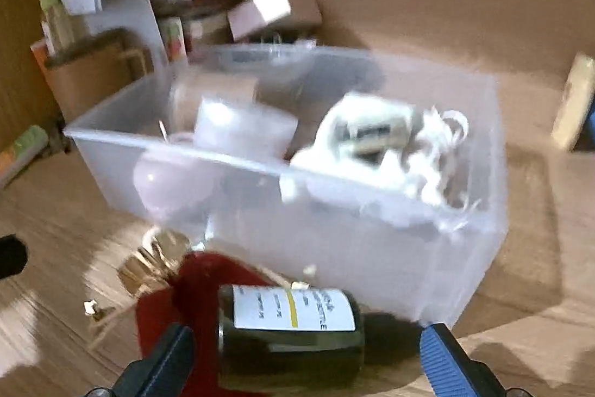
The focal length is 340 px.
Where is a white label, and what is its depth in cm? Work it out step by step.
Location: (258, 308)
Endpoints: (234, 307), (353, 312)
Size in the image = √((353 − 234)² + (312 − 307)²) = 119 px
Actual size ≈ 4.2 cm
Distance from the camera = focal length × actual size ÷ size in the image = 340 × 4.2 ÷ 119 = 12.0 cm
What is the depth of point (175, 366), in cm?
9.1
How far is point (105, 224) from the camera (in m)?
0.219
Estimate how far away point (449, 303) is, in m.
0.131
